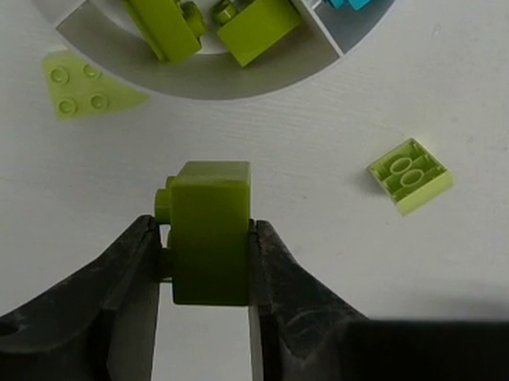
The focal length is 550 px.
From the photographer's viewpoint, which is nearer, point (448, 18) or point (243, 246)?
point (243, 246)

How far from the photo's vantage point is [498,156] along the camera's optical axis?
0.336 metres

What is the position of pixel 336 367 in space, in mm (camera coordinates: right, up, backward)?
(6, -14, -42)

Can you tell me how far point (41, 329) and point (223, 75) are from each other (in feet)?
0.542

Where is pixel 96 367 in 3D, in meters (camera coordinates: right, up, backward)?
(-0.021, -0.024, -0.073)

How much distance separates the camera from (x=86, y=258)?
1.091 ft

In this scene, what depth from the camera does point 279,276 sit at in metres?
0.101

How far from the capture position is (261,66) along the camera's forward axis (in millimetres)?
226

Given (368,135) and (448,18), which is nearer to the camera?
(448,18)

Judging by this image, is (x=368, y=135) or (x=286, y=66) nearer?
(x=286, y=66)

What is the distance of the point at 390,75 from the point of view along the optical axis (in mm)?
304

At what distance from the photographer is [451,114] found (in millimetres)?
319

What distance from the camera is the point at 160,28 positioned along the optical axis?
0.681ft

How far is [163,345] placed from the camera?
371 millimetres

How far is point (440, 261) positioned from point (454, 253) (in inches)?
0.41

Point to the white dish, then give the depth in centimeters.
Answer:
(209, 90), 20.8 centimeters

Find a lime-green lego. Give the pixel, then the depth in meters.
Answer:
(209, 232), 0.137 meters

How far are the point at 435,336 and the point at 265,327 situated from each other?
4.7 cm

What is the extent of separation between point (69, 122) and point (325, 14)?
15.6cm
